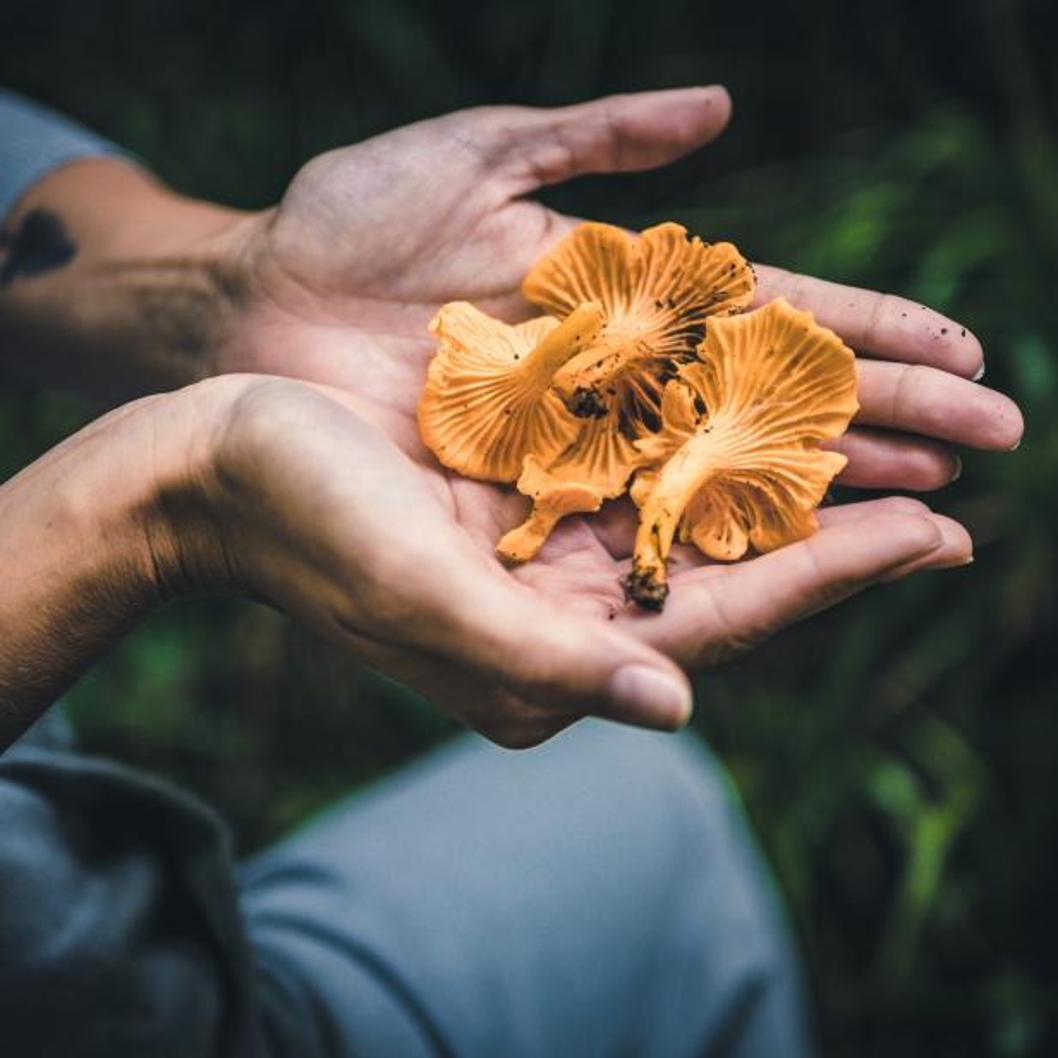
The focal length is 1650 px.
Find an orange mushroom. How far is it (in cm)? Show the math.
Position in the image: (742, 443)
Edges: (643, 605), (814, 323)
Apparent span = √((814 - 643)² + (605 - 323)²) = 330 px
Actual span ≈ 6.6 cm
Depth = focal length × actual span / apparent span = 1650 × 6.6 / 330 = 33.0 cm
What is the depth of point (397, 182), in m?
0.360
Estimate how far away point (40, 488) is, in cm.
29.4
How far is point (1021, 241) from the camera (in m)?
0.483
